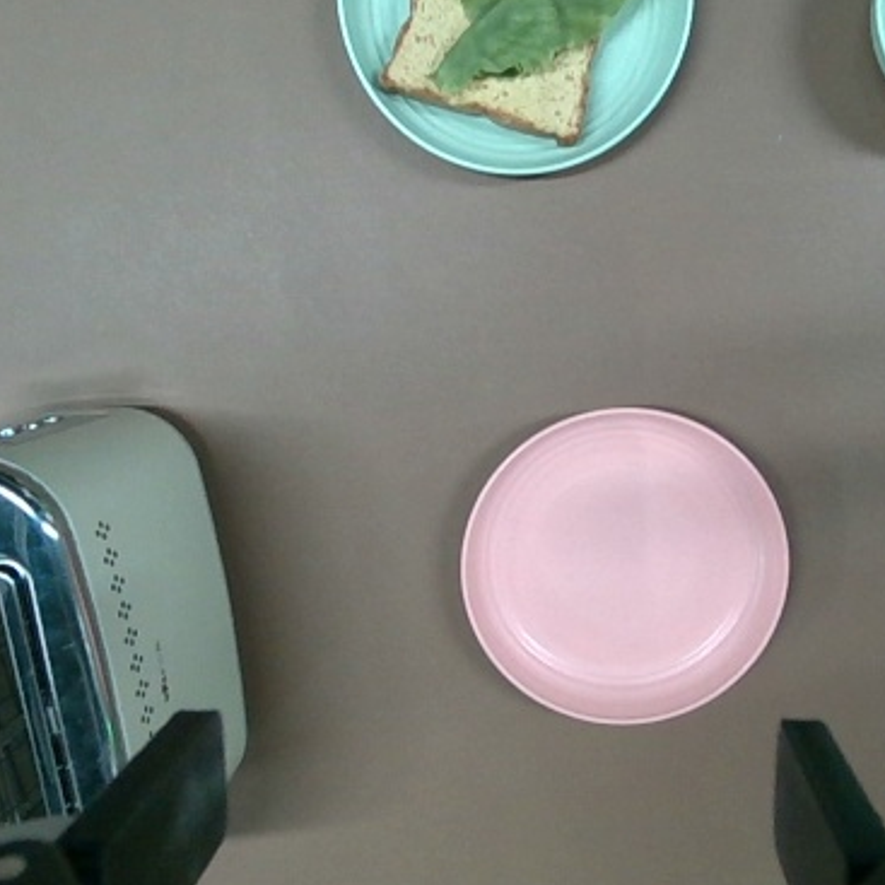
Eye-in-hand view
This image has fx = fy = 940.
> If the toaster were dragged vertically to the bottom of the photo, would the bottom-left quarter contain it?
yes
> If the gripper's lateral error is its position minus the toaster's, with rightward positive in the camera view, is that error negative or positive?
positive
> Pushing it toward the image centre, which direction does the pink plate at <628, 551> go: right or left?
left
